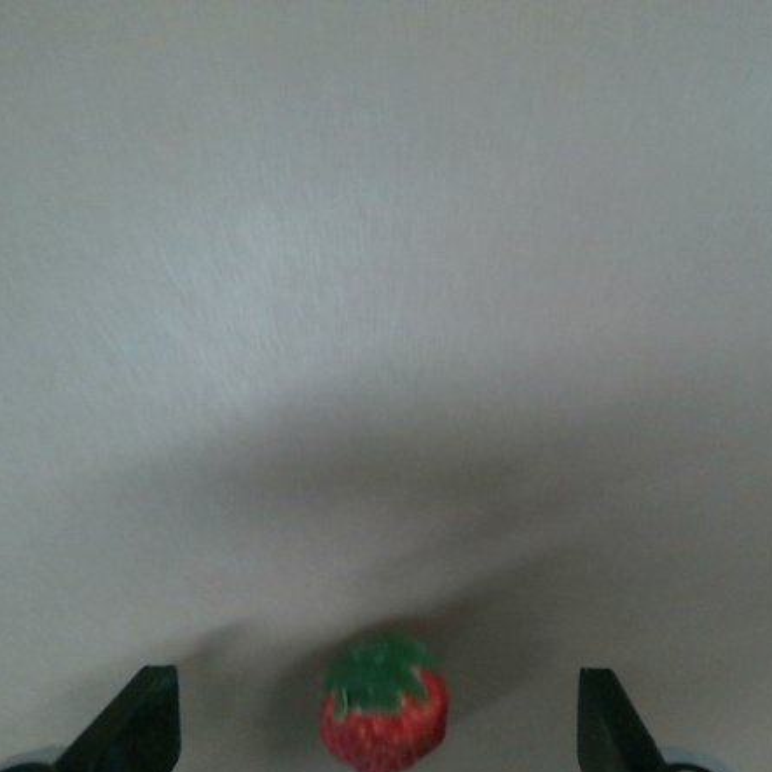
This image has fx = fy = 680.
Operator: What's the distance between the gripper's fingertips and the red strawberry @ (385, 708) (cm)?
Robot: About 0.6cm.
